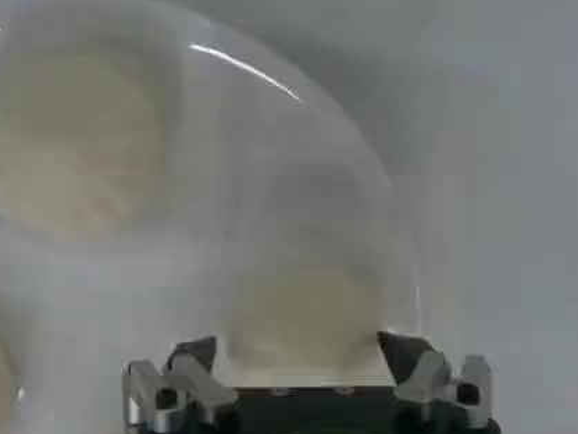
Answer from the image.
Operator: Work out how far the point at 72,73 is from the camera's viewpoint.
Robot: 20.5 cm.
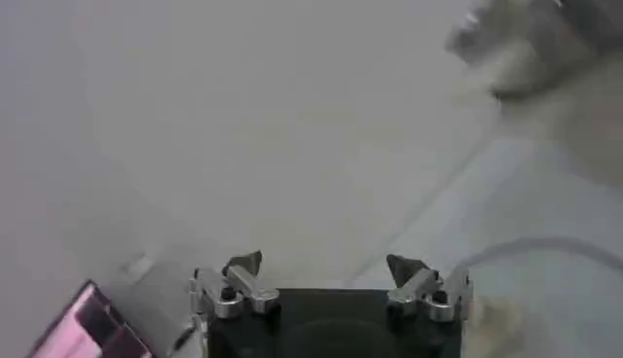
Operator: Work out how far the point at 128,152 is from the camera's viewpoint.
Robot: 69.3 cm.
